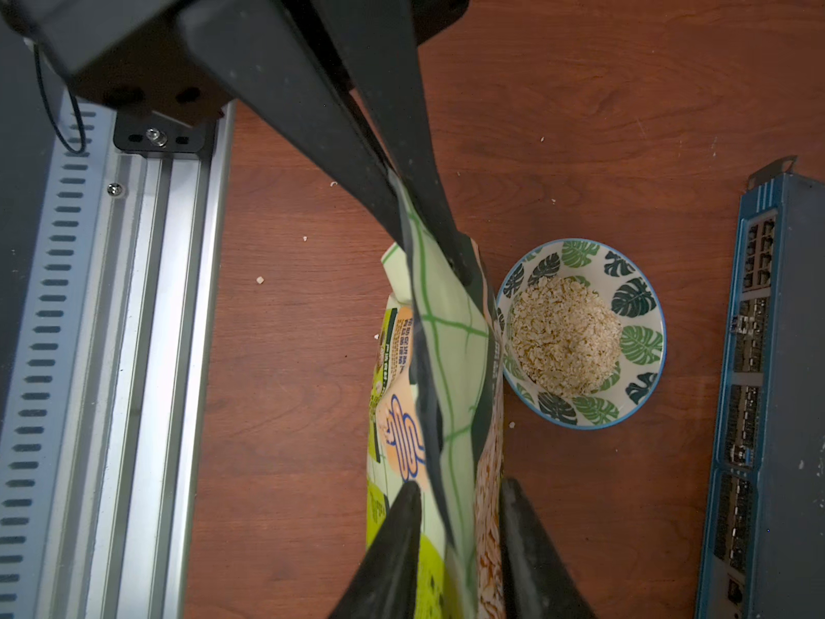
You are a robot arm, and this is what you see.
[INFO] sideways offset of the bowl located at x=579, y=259 from fingertips: 3 inches right
[INFO] TCP to the bowl along tool axis: 7 inches
